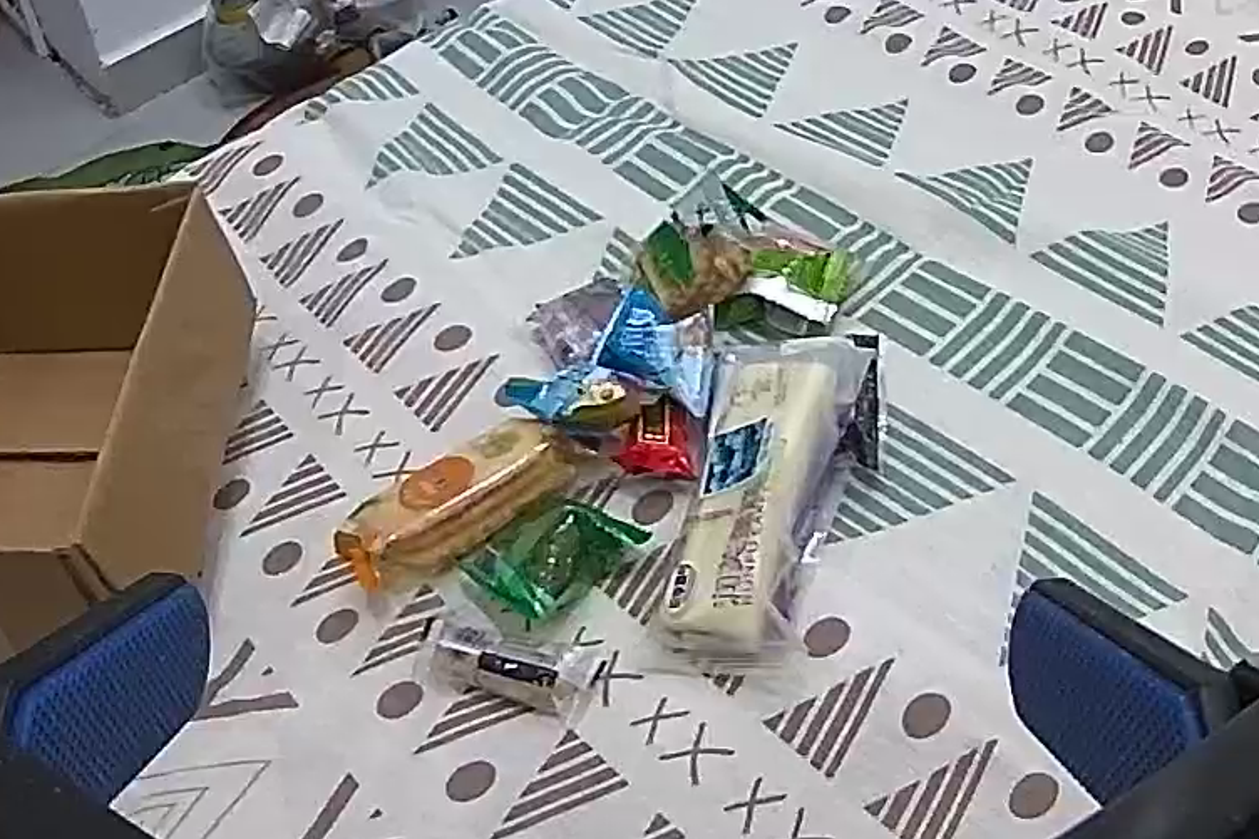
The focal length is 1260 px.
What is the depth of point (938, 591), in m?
0.420
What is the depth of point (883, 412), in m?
0.492
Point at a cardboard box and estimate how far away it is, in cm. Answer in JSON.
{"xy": [5, 437], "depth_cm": 53.2}
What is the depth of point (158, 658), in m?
0.113
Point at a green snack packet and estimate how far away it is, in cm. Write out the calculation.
Location: (554, 551)
Edge pixels: (489, 602), (609, 514)
Apparent size = √((609 − 489)² + (602 − 514)²) = 149 px
Actual size ≈ 5.3 cm
Distance = focal length × actual size ÷ apparent size = 1260 × 5.3 ÷ 149 = 44.8 cm
